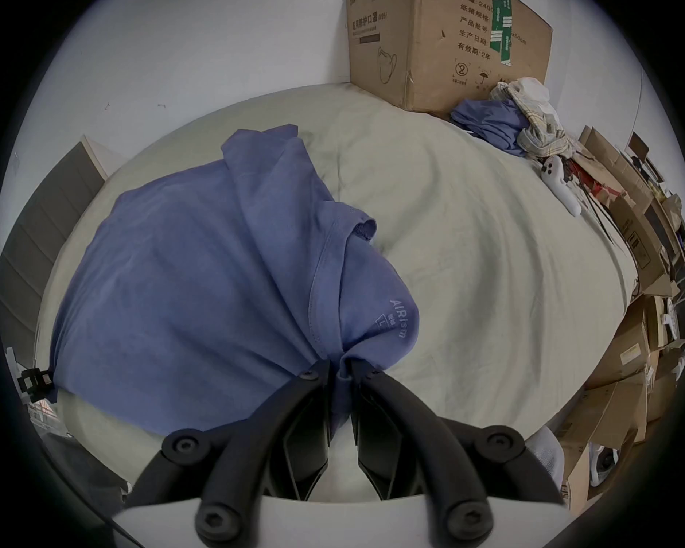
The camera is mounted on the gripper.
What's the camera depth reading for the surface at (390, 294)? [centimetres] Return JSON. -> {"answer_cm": 12.0}
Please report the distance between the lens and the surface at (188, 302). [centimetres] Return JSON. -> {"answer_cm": 14.2}
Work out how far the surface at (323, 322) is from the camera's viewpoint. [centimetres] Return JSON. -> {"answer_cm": 12.0}
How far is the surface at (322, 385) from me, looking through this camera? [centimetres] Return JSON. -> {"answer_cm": 8.0}
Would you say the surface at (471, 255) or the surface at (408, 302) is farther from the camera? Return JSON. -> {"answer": "surface at (471, 255)"}
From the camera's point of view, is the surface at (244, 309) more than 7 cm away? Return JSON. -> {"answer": true}
